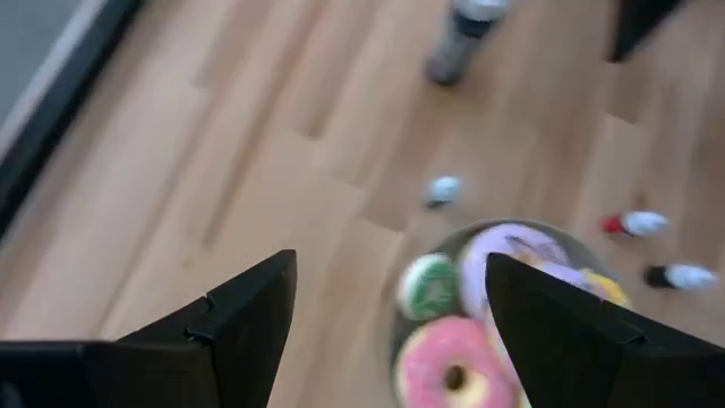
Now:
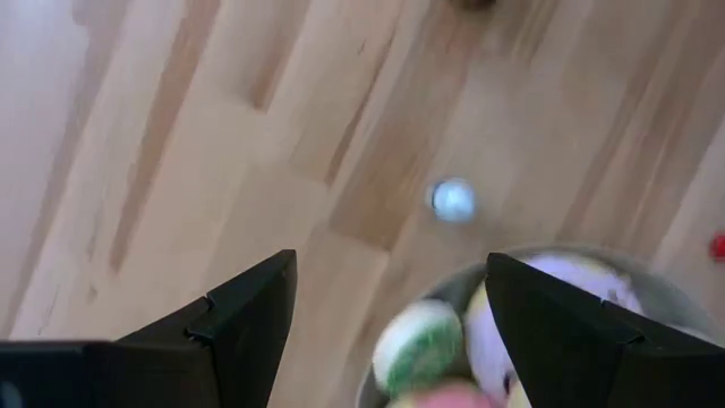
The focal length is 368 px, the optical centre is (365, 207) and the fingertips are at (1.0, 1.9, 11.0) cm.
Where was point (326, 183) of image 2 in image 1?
[359, 186]
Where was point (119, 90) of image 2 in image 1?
[219, 128]
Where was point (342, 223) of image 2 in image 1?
[370, 212]
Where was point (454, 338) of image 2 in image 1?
[451, 277]
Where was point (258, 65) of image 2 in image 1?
[314, 114]
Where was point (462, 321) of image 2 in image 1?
[456, 266]
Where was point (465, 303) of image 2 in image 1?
[455, 252]
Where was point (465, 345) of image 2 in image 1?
[458, 285]
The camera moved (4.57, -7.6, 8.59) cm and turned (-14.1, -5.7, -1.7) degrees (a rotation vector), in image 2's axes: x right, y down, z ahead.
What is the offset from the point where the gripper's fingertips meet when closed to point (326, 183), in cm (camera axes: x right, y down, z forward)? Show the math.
Match in image 1: (359, 186)
Lens distortion: small
Corrected for the turn = (359, 186) rotated by (14.1, 5.7, 1.7) degrees = (398, 92)
Parallax in y = 92 - 183 = -91 px
Pixels from centre = 92 - 207 = -115 px
Depth = (focal length * move down - pixels from centre * move ahead) / parallax = (368 * (-7.6) - (-115) * 8.59) / (-91) = (-2796.8 - (-987.85)) / (-91) = -1808.95 / (-91) = 19.9 cm
Right of the camera = (x - centre x) * depth / focal length = (326 - 365) * 19.9 / 368 = -2.1 cm
Down from the camera = (y - centre y) * depth / focal length = (183 - 207) * 19.9 / 368 = -1.3 cm
From the fingertips = (right, down, depth) - fingertips = (-2.1, -1.3, 19.9) - (1.0, 1.9, 11.0) = (-3.1, -3.2, 8.9) cm
Is that point where the fingertips would close? no
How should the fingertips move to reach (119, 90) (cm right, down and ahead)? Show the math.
Match in image 1: (219, 128)
Lens distortion: small
Corrected for the turn = (219, 128) rotated by (14.1, 5.7, 1.7) degrees = (253, 26)
Parallax in x = 253 - 119 = 134 px
Pixels from centre = 253 - 365 = -112 px
Depth = (focal length * move right - pixels from centre * move ahead) / parallax = (368 * 4.57 - (-112) * 8.59) / 134 = (1681.76 - (-962.08)) / 134 = 2643.84 / 134 = 19.7 cm
Right of the camera ~ -13.3 cm
Down from the camera ~ -6.4 cm
From the fingertips = (right, down, depth) - fingertips = (-13.3, -6.4, 19.7) - (1.0, 1.9, 11.0) = (-14.3, -8.3, 8.7) cm
Is that point where the fingertips would close? no
